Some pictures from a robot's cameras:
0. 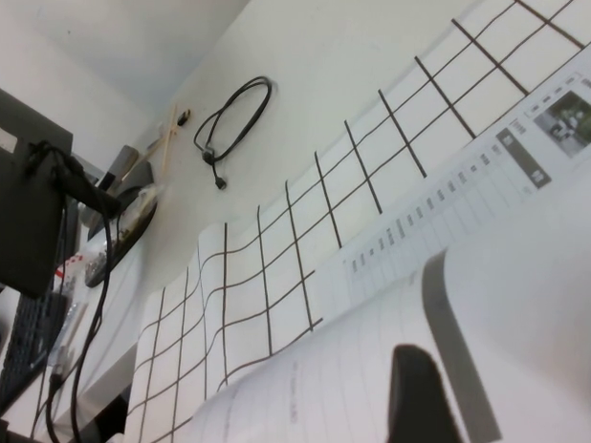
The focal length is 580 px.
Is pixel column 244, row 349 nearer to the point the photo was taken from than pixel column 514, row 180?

no

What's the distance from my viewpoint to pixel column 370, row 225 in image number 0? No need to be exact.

36 centimeters

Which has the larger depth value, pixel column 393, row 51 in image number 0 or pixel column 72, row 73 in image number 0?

pixel column 72, row 73 in image number 0

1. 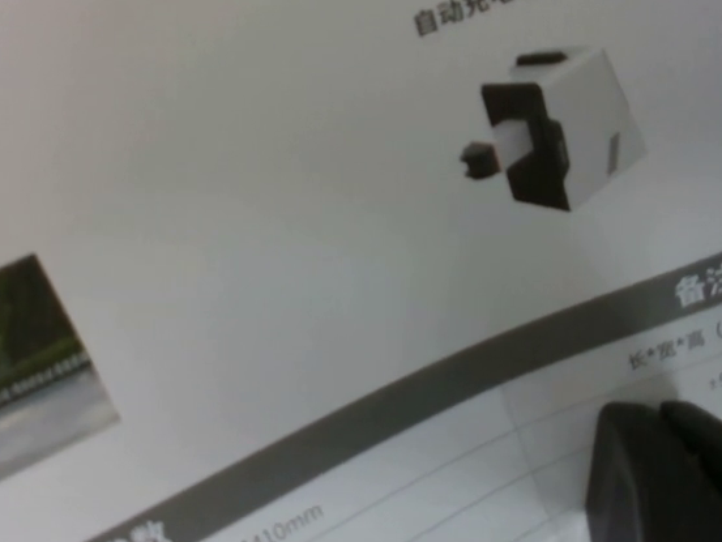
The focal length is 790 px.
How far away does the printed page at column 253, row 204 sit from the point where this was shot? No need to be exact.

10 centimeters

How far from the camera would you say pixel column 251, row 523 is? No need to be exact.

11 centimeters

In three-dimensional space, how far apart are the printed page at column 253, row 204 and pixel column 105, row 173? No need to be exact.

2 centimeters

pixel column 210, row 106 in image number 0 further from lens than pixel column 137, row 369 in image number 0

yes

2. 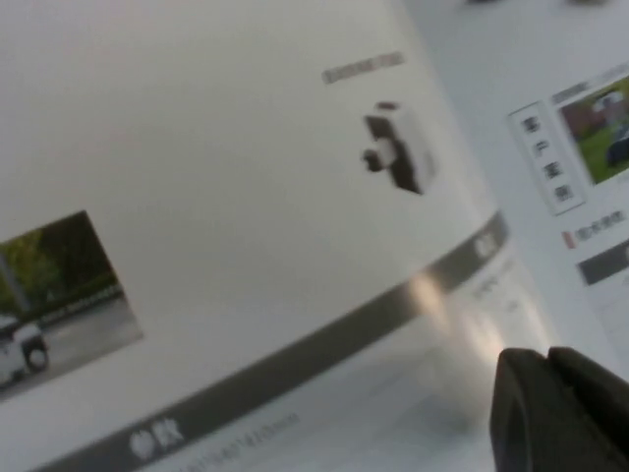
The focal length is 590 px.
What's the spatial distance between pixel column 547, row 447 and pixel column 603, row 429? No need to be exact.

2 centimeters

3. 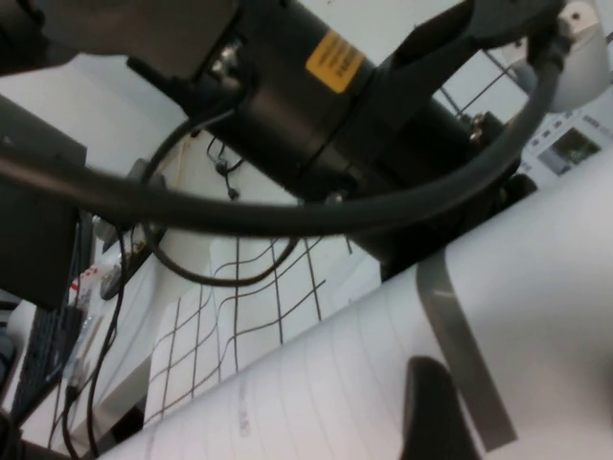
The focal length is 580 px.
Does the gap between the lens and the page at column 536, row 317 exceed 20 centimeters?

no

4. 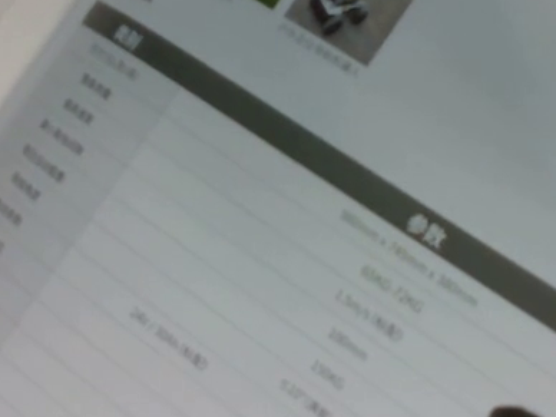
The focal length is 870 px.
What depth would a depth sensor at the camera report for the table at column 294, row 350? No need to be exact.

20 centimeters

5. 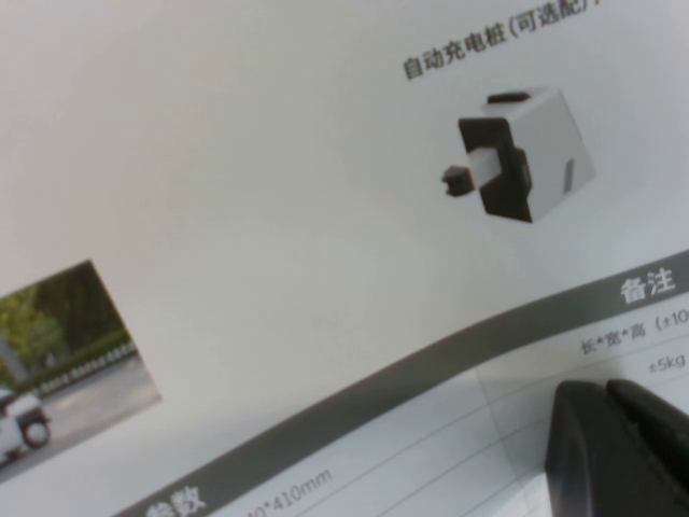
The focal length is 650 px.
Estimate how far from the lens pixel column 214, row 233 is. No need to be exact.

10 centimeters

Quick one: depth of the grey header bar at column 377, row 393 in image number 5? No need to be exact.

11 centimeters

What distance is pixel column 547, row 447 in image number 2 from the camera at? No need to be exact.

8 centimeters

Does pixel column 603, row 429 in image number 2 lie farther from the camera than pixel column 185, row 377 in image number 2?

no

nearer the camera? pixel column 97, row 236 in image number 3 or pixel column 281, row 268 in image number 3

pixel column 281, row 268 in image number 3

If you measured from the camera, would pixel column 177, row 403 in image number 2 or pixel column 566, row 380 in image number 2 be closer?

pixel column 566, row 380 in image number 2

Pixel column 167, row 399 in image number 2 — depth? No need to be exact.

12 centimeters

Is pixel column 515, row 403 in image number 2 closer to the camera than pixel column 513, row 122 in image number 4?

yes

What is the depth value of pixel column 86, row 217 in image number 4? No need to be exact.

22 centimeters

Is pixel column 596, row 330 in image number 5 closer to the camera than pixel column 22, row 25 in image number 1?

no

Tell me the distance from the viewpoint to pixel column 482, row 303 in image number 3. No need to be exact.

14 centimeters

